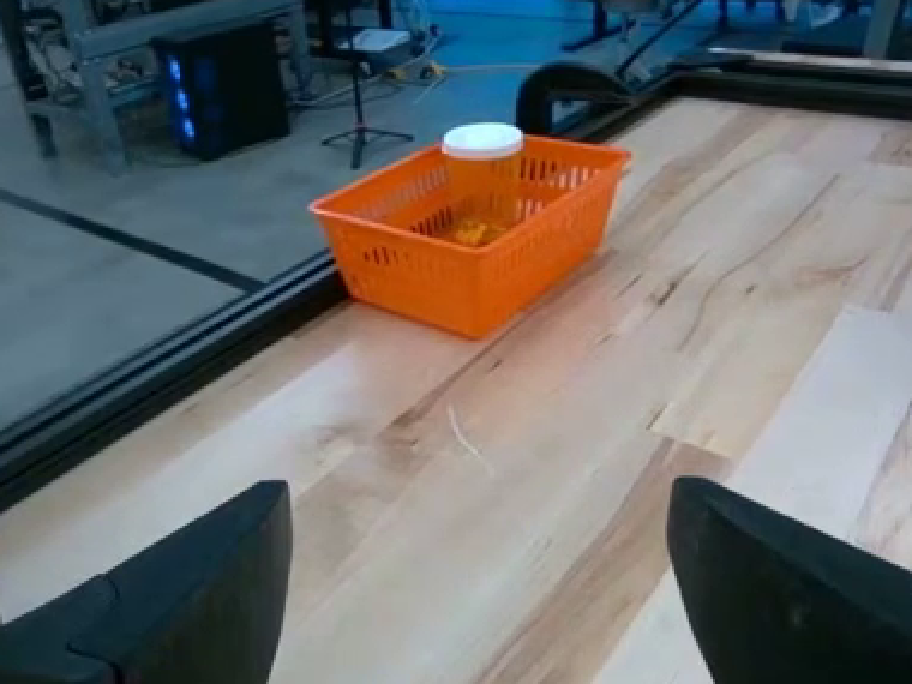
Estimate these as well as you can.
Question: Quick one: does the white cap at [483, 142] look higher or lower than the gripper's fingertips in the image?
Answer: higher

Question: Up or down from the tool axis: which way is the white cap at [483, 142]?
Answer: up

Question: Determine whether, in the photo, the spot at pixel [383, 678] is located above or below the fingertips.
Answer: below

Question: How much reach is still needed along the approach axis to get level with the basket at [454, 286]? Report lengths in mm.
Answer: 270mm

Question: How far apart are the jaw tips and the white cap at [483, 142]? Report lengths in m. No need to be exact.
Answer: 0.35m

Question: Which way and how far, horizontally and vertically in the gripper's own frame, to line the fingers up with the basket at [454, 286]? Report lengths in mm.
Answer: right 7mm / down 29mm

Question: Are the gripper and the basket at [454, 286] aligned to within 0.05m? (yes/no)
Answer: yes

